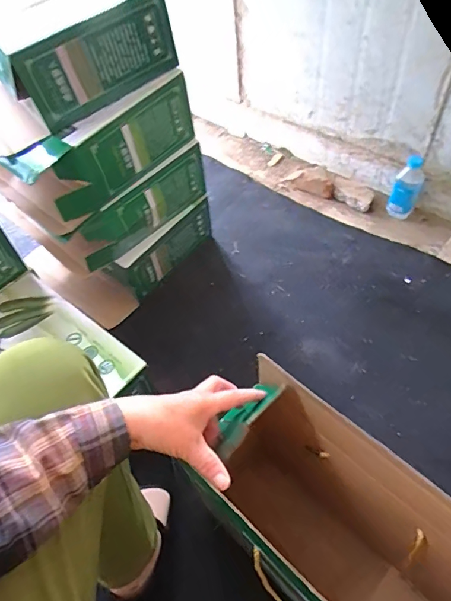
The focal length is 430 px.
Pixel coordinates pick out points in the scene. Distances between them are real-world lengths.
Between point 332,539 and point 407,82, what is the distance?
0.94m

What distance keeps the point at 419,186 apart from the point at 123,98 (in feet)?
2.43

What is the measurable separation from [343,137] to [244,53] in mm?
372

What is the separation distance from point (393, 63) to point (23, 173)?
0.81m

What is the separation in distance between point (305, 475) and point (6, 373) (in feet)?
1.62

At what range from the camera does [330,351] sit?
906mm

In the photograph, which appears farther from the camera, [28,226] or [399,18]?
[28,226]

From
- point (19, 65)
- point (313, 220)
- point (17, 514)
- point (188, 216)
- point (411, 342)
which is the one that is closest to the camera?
point (17, 514)

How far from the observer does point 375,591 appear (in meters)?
0.62

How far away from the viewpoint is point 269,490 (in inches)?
27.93

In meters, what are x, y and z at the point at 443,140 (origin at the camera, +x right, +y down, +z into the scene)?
(0.500, -0.367, 0.990)

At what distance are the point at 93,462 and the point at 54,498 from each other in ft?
0.13

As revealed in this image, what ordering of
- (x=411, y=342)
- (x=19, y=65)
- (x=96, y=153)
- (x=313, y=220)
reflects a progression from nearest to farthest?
(x=19, y=65) → (x=96, y=153) → (x=411, y=342) → (x=313, y=220)

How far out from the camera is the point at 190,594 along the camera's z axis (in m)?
0.66

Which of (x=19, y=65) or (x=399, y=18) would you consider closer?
(x=19, y=65)

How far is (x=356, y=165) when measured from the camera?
3.938 ft

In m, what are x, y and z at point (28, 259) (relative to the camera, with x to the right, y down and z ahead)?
(-0.521, -0.108, 1.144)

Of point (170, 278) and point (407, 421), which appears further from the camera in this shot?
point (170, 278)

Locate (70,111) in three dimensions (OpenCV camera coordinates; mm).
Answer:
(-263, -321, 735)

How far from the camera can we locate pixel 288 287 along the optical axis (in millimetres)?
1013

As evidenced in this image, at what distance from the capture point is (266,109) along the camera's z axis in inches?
51.23

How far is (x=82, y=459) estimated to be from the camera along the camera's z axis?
0.37 meters

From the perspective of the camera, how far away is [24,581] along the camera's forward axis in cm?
38.9
